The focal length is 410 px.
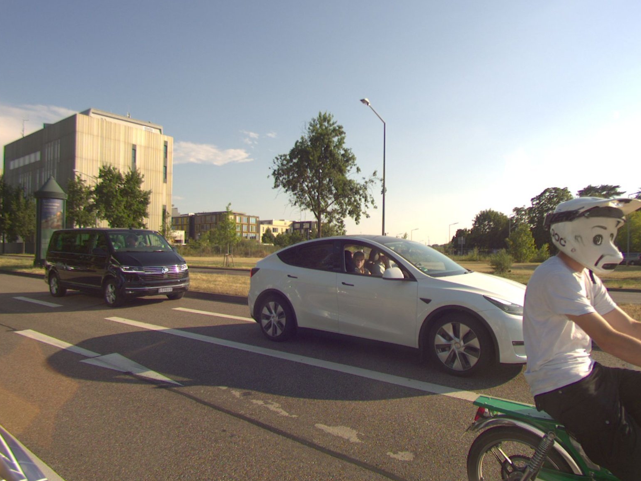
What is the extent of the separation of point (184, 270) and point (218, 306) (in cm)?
170

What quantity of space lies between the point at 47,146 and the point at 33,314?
280 feet

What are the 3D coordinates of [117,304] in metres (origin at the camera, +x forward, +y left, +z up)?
(10.05, 4.86, -1.50)

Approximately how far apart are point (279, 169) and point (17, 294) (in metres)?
19.4

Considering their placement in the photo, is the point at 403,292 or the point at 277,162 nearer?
the point at 403,292

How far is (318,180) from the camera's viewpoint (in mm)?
28611

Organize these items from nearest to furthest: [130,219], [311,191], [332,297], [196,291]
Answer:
[332,297] < [196,291] < [311,191] < [130,219]

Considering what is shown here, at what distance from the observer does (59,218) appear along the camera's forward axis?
24934 mm

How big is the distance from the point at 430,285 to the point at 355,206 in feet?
73.7

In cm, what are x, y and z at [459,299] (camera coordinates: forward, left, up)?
(450, -153, -63)

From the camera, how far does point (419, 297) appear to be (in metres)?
4.84

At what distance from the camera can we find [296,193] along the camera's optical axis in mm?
30120

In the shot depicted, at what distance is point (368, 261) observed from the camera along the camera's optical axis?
617cm

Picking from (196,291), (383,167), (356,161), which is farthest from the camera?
(356,161)

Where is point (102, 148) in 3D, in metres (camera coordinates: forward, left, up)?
(74.96, 38.73, 15.98)

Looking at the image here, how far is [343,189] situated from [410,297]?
23.3 meters

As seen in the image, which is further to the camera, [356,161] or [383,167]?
[356,161]

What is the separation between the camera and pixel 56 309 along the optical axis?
9.89 meters

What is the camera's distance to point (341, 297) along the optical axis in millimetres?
5546

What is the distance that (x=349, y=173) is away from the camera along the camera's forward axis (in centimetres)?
3138

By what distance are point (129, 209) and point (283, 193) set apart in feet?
86.7

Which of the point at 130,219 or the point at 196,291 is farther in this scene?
the point at 130,219

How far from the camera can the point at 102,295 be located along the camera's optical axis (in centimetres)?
1058
